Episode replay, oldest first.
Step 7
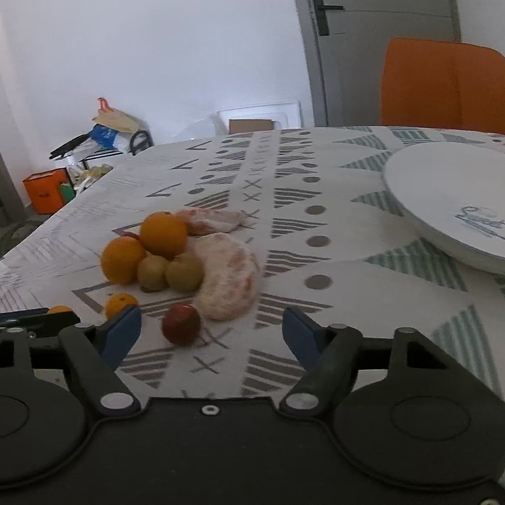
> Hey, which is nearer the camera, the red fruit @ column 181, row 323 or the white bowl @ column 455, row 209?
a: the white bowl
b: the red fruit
b
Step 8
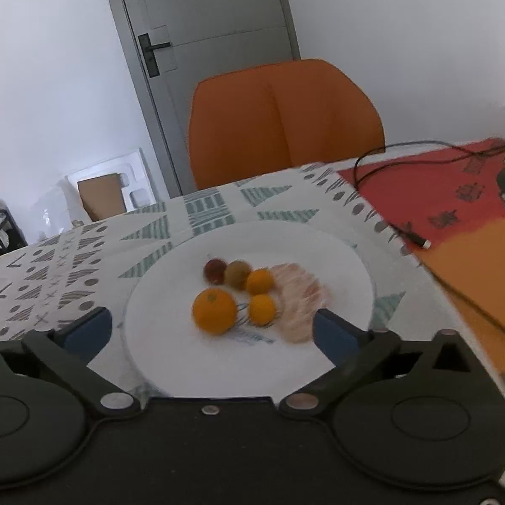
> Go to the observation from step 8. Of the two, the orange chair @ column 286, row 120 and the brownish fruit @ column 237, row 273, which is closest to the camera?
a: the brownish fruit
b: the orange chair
a
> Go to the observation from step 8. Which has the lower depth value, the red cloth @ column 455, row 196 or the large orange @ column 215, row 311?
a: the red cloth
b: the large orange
b
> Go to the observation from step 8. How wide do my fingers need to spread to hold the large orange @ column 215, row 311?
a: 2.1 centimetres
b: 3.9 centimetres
b
